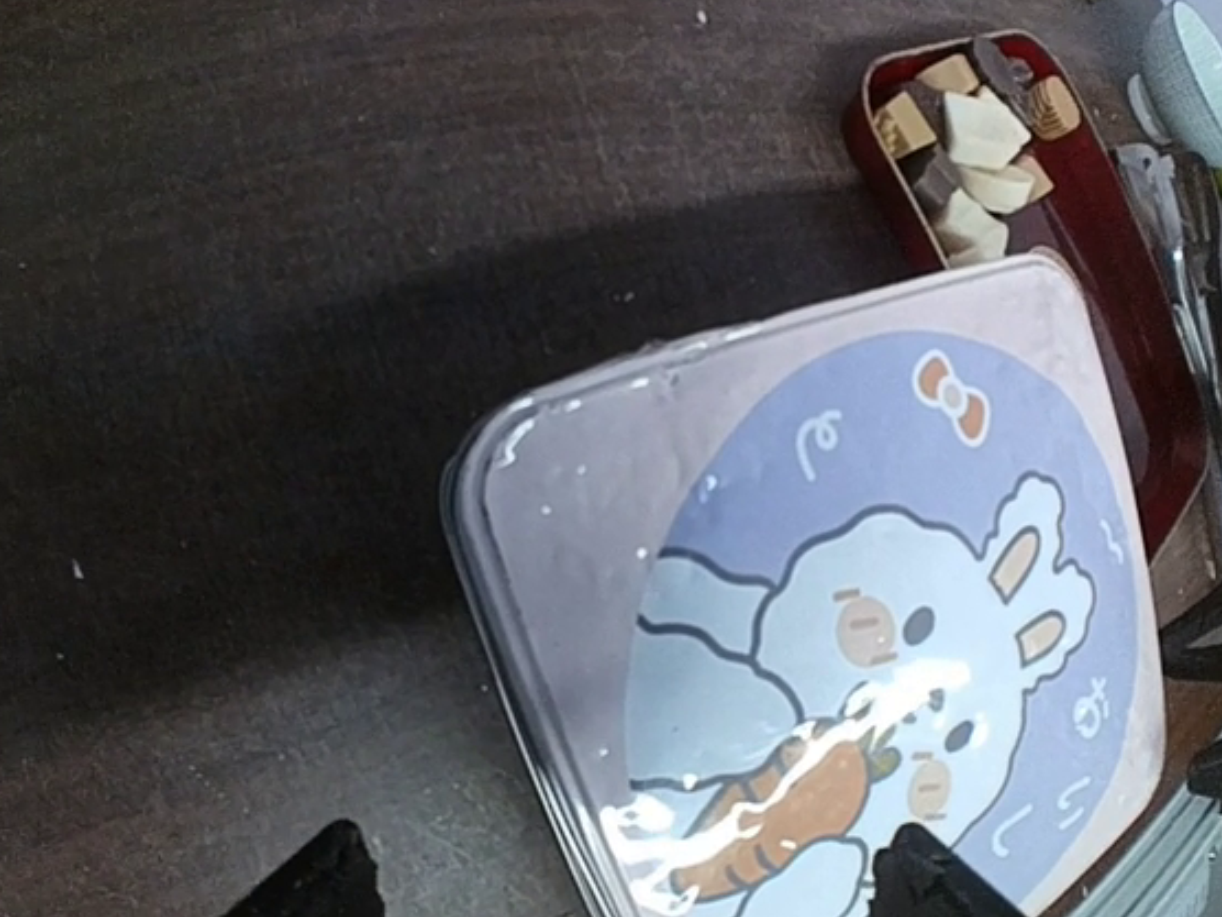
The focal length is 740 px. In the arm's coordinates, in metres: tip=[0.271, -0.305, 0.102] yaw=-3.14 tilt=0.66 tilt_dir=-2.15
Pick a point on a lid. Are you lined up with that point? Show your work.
Lid: pixel (803, 568)
Going straight down, the gripper lands at: (544, 792)
Offset right in the image: about 0.049 m
Offset up in the image: about 0.042 m
Image right, in the arm's axes = (cos(yaw), sin(yaw)) = (cos(-3.14), sin(-3.14)) = (-1.000, -0.002)
Image up, in the arm's axes = (-sin(yaw), cos(yaw)) = (0.002, -1.000)
Move = offset right * image right + offset up * image up = 0.049 * (-1.000, -0.002) + 0.042 * (0.002, -1.000) = (-0.049, -0.042) m
Target = tip + move = (0.271, -0.305) + (-0.049, -0.042) = (0.222, -0.347) m
Length of the move = sqrt((-0.049)^2 + (-0.042)^2) = 0.065 m
Lined up (within 0.02 m)? 0.065 >= 0.02, so no
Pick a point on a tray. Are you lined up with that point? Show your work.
Tray: pixel (1086, 221)
Going straight down, the gripper lands at: (544, 792)
Offset right in the image: about 0.275 m
Offset up in the image: about 0.204 m
Image right, in the arm's axes = (cos(yaw), sin(yaw)) = (cos(-3.14), sin(-3.14)) = (-1.000, -0.002)
Image up, in the arm's axes = (-sin(yaw), cos(yaw)) = (0.002, -1.000)
Move = offset right * image right + offset up * image up = 0.275 * (-1.000, -0.002) + 0.204 * (0.002, -1.000) = (-0.275, -0.205) m
Target = tip + move = (0.271, -0.305) + (-0.275, -0.205) = (-0.004, -0.510) m
Length of the move = sqrt((-0.275)^2 + (-0.205)^2) = 0.343 m
Lined up (within 0.02 m)? 0.343 >= 0.02, so no
